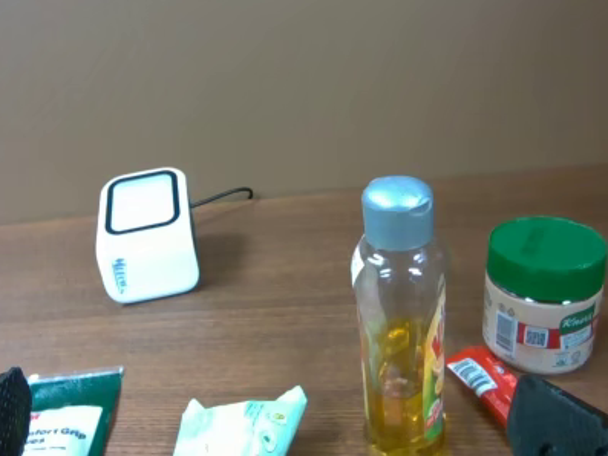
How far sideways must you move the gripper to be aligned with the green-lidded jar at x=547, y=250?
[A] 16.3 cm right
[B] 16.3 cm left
A

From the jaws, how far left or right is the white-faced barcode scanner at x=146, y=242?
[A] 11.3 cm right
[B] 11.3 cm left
B

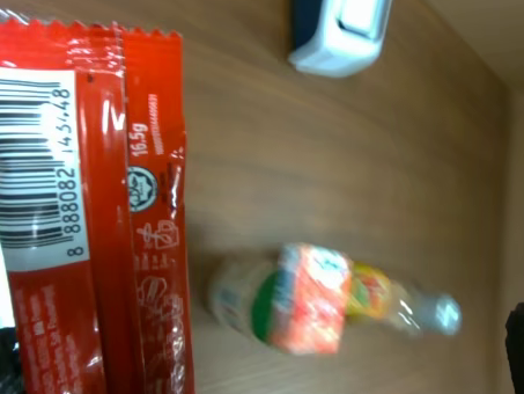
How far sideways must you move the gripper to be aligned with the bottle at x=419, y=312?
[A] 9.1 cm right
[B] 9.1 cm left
A

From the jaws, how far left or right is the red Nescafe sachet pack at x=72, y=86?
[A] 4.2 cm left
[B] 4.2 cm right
A

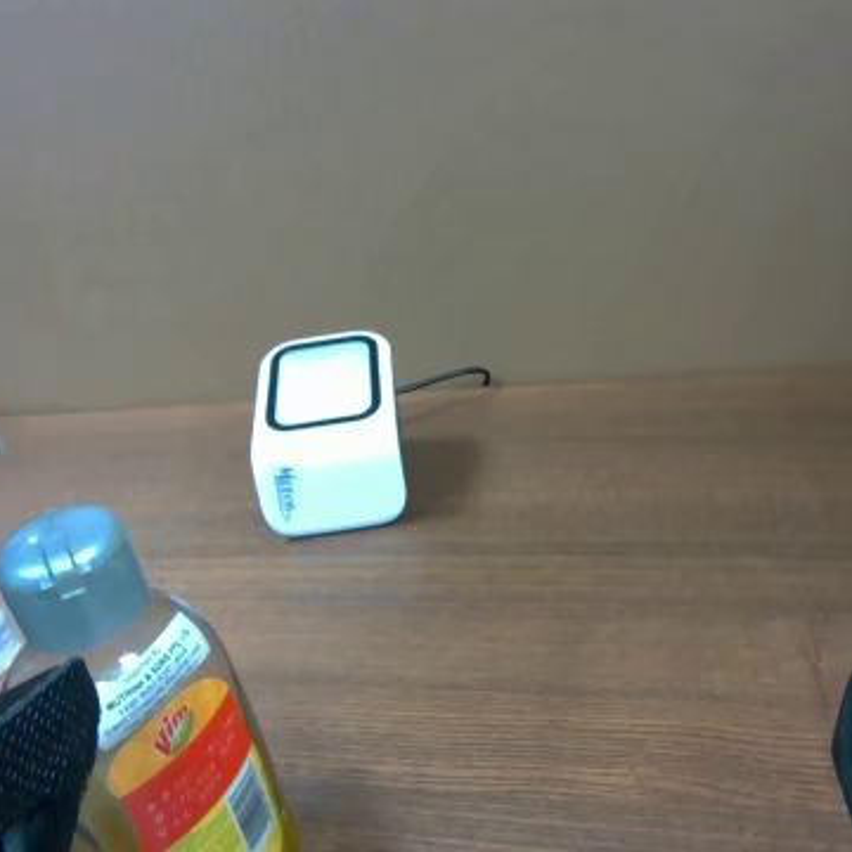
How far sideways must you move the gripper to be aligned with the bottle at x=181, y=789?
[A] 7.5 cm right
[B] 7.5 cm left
B

